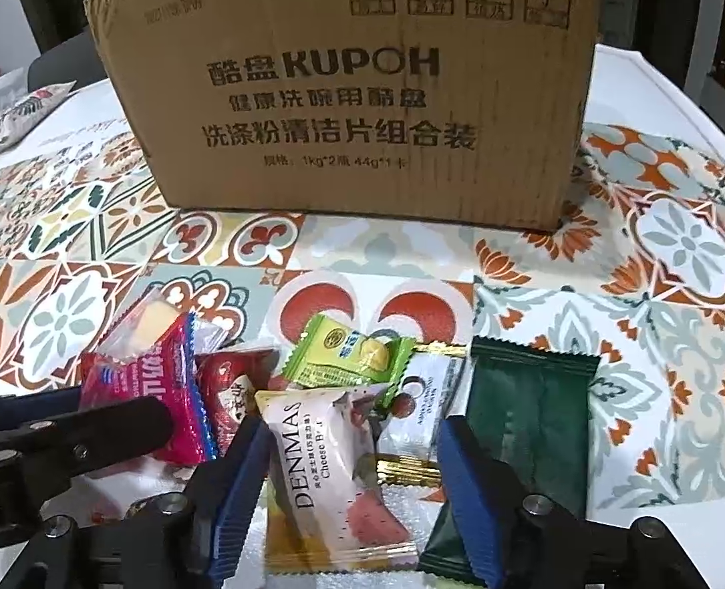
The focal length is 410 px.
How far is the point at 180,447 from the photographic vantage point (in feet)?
0.404

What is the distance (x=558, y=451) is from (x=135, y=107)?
248 millimetres

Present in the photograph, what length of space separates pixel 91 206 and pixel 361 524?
31.3cm

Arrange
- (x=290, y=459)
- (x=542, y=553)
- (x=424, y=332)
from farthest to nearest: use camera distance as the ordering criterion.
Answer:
(x=424, y=332) > (x=290, y=459) > (x=542, y=553)

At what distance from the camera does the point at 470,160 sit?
0.174 m

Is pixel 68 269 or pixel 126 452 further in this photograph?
pixel 68 269

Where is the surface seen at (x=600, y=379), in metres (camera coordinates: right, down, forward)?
(0.097, 0.034, 0.146)

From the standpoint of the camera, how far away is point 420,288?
7.30 inches

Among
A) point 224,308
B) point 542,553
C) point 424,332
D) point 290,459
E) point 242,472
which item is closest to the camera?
point 542,553

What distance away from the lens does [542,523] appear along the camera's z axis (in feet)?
0.216

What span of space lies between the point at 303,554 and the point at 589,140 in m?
0.312

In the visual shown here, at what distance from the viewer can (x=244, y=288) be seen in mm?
198

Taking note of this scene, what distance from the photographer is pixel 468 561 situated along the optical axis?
0.321 ft

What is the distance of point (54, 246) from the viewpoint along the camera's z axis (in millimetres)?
254

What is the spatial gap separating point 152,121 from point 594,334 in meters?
0.242

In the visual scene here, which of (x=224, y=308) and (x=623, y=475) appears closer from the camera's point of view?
(x=623, y=475)

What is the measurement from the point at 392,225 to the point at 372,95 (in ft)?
0.241

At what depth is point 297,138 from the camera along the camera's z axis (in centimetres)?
18.4

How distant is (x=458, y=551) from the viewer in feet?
0.331

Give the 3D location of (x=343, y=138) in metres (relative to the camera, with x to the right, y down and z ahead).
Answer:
(-0.009, -0.072, 0.180)

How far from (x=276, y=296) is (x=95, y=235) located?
0.552 ft

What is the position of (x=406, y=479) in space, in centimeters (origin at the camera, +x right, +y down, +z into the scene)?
(1.5, 6.2, 12.9)

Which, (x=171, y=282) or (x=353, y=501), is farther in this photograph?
(x=171, y=282)
